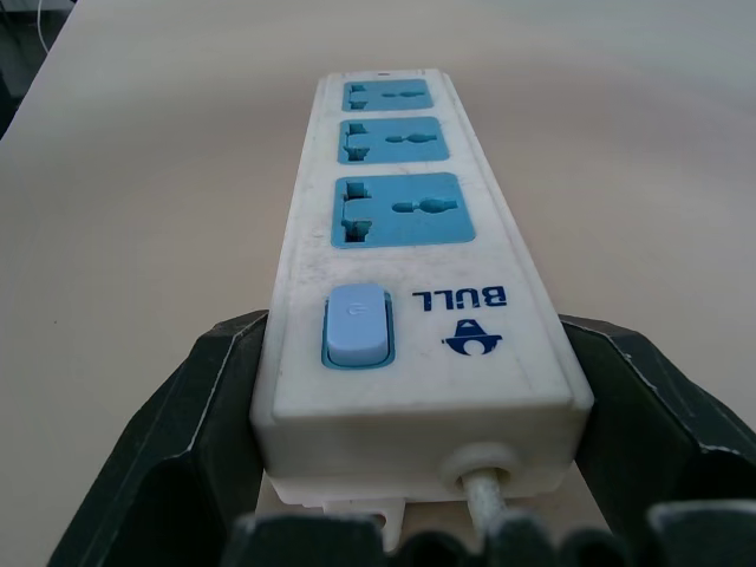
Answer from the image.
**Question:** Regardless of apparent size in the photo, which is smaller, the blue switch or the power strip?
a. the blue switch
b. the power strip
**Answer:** a

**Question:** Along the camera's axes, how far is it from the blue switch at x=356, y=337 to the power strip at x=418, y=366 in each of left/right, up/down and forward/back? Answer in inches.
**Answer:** right 0.4 in, down 0.2 in, back 0.0 in

